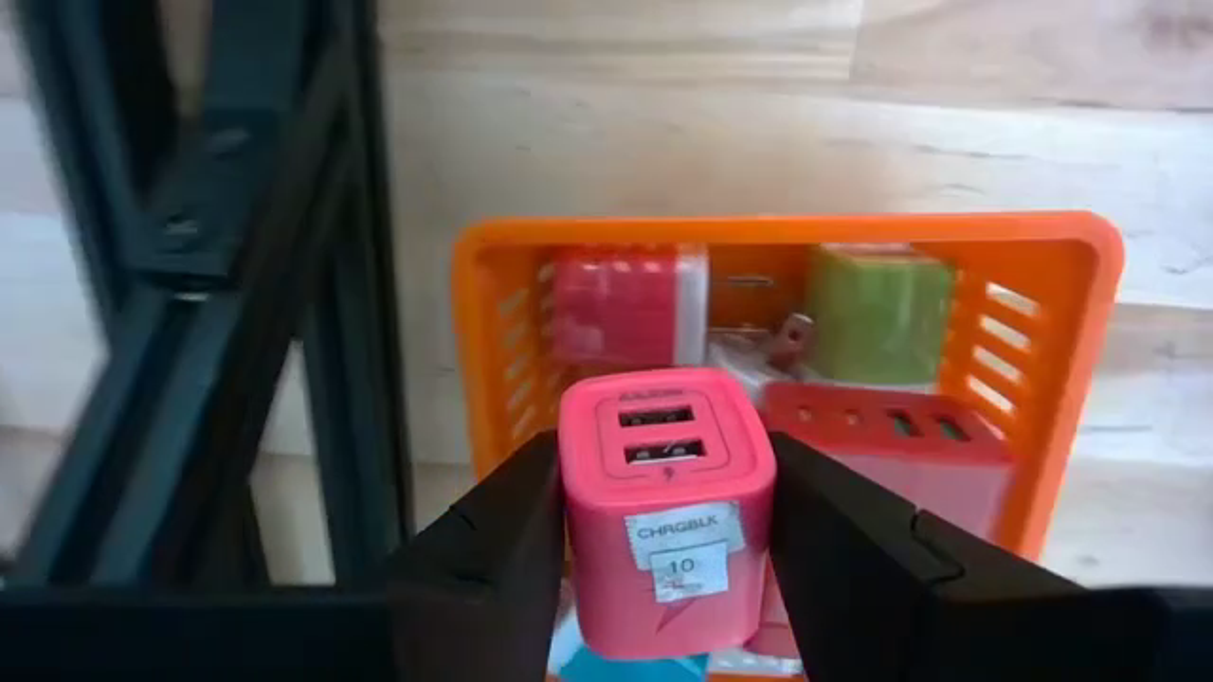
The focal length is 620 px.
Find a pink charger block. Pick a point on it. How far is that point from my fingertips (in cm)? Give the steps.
Where the fingertips would meet: at (668, 454), depth ≈ 11.0 cm
Pink charger block: at (668, 461), depth ≈ 8.8 cm
Ahead = object depth − fingertip depth = 8.8 − 11.0 = -2.2 cm
Right of the fingertips ≈ -0.2 cm
Down from the fingertips ≈ -0.3 cm
Total distance = √(ahead² + right² + down²) = √((-2.2)² + (-0.2)² + (-0.3)²) = 2.2 cm
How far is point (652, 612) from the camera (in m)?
0.091
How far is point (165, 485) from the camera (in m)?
0.093
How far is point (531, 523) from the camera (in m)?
0.071
